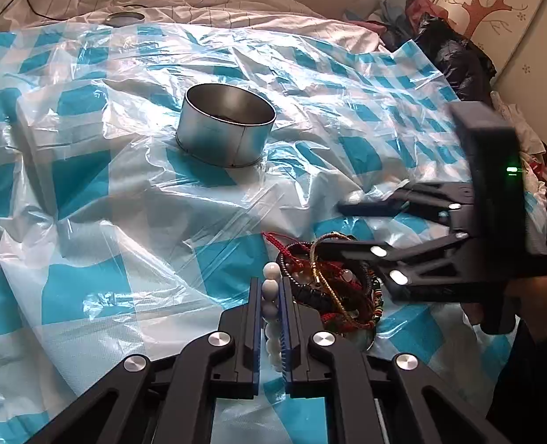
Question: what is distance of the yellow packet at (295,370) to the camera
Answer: I can't find the yellow packet in this picture.

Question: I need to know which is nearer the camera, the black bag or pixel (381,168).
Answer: Looks like pixel (381,168).

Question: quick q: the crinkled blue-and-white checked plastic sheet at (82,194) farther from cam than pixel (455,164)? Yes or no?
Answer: no

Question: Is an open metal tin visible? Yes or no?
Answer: yes

